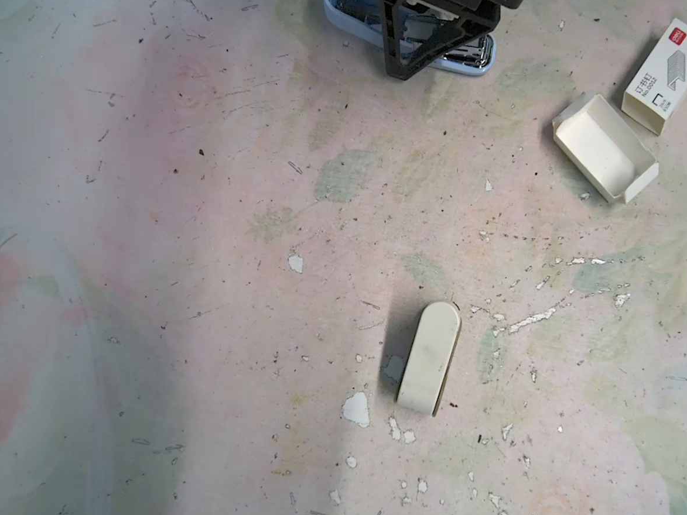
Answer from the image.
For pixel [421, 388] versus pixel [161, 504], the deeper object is pixel [161, 504].
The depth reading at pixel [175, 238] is 302mm.
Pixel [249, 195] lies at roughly 295mm from the camera.
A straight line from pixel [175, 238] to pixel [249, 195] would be 58mm long.
